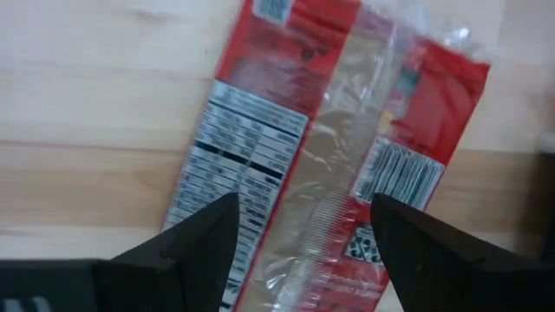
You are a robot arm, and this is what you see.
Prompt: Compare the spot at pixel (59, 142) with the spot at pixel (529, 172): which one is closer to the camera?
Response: the spot at pixel (59, 142)

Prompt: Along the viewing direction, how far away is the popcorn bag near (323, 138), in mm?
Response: 110 millimeters

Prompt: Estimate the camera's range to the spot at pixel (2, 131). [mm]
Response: 102 millimeters

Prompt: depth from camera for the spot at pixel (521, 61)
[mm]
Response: 117 millimeters

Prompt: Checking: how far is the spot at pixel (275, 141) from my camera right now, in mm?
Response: 108 millimeters

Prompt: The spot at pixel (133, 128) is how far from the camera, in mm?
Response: 106 millimeters

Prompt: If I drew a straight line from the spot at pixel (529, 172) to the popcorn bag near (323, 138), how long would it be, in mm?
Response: 100 millimeters

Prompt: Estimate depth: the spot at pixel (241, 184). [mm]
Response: 110 millimeters

